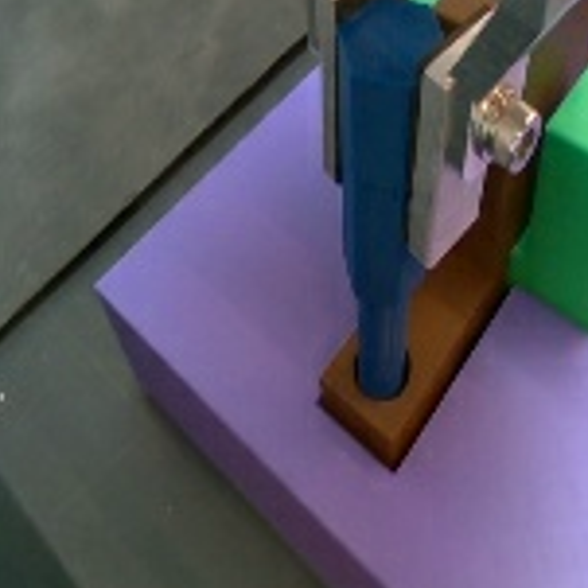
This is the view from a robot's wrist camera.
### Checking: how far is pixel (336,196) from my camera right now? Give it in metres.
0.255 m.

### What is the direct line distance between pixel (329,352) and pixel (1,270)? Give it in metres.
0.185 m.

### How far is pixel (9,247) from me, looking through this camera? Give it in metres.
0.317 m.

